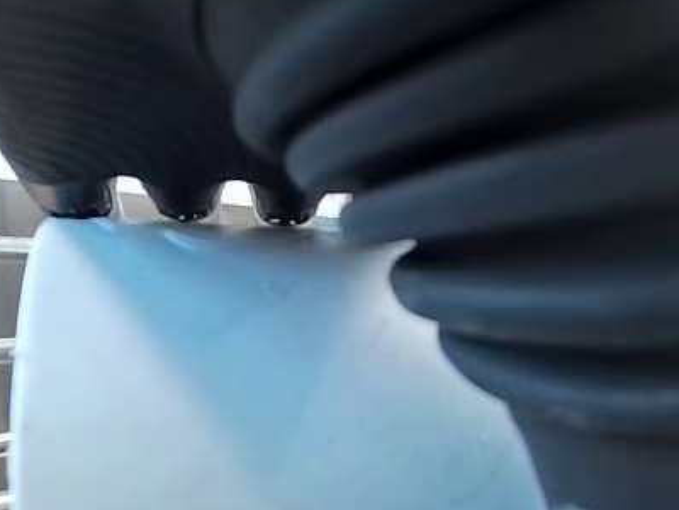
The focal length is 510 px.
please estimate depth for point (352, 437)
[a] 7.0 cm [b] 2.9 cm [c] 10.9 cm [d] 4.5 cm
a
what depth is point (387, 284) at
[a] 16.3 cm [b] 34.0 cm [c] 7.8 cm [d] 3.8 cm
c
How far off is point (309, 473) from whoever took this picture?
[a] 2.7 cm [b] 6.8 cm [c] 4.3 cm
b
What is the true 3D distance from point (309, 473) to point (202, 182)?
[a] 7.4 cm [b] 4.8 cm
b
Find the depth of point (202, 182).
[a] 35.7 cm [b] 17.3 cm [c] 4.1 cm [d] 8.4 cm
d
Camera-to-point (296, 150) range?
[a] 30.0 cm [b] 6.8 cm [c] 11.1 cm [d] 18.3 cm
b
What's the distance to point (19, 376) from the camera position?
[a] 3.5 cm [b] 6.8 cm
b
